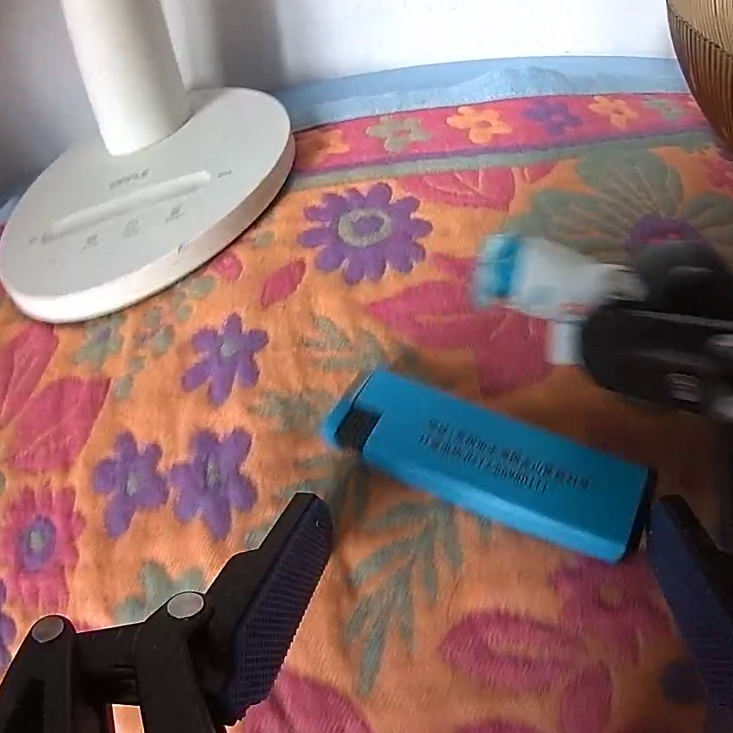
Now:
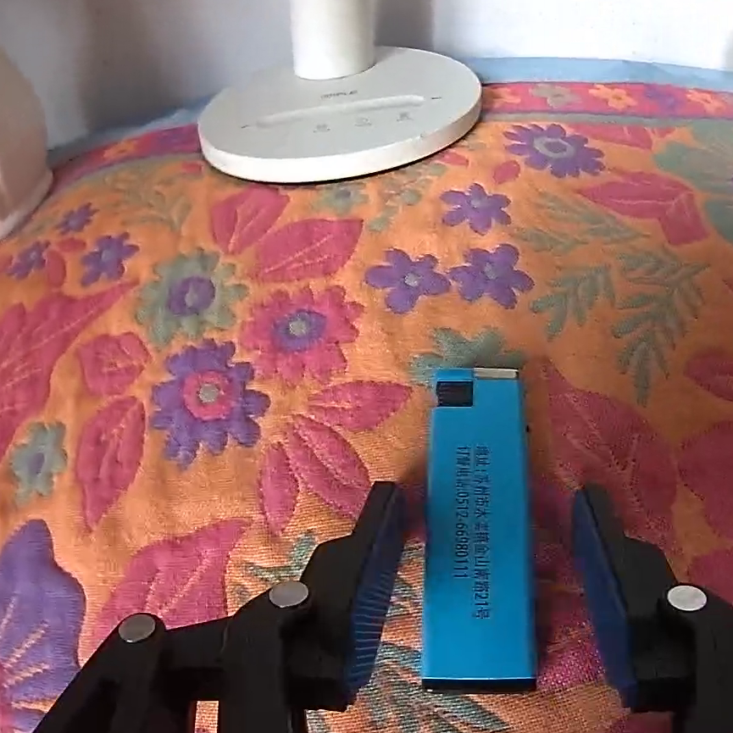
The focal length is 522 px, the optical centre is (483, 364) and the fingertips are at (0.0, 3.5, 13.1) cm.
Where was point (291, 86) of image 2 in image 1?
[89, 170]
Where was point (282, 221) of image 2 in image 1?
[44, 380]
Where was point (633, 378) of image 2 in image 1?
[360, 650]
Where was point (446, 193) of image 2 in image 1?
[198, 332]
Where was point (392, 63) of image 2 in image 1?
[205, 116]
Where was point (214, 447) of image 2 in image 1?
out of view
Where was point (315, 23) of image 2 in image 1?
[105, 86]
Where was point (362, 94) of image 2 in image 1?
[152, 176]
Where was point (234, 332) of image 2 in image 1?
out of view
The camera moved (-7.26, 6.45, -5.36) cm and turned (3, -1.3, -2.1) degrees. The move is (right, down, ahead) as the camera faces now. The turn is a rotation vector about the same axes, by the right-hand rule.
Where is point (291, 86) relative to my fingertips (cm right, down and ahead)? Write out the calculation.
Same point in image 1: (89, 170)
Lens distortion: too large to triangulate
Depth by eye ≈ 24.9 cm
Right of the camera ≈ -10.8 cm
Down from the camera ≈ -15.6 cm
Offset = (right, down, depth) - fingertips = (-10.8, -15.6, 24.9) - (0.0, 3.5, 13.1) = (-10.8, -19.1, 11.8) cm
Between the fingers? no
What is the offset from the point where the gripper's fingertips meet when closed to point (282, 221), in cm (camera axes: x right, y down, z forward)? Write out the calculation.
Same point in image 1: (44, 380)
Lens distortion: too large to triangulate
Depth by eye ≈ 19.3 cm
Right of the camera ≈ -8.1 cm
Down from the camera ≈ -5.7 cm
Offset = (right, down, depth) - fingertips = (-8.1, -5.7, 19.3) - (0.0, 3.5, 13.1) = (-8.1, -9.2, 6.2) cm
Between the fingers? no
